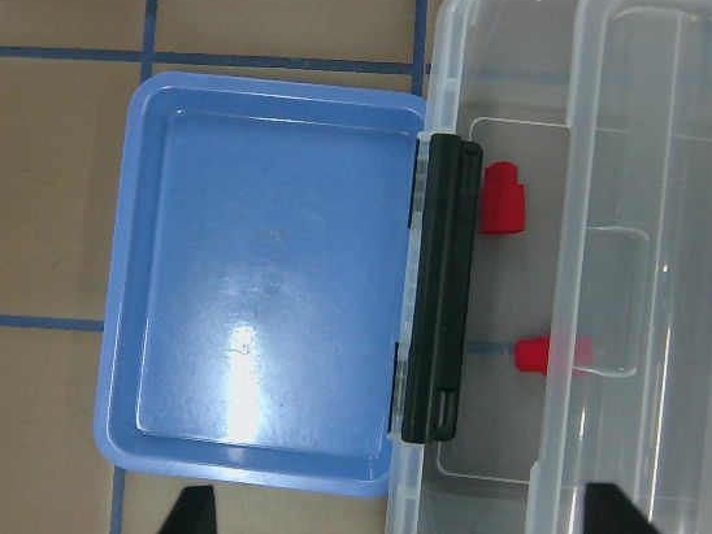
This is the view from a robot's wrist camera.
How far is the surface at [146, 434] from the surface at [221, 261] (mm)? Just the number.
162
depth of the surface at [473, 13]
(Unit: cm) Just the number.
37.8
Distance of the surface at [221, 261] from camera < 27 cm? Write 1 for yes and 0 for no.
0
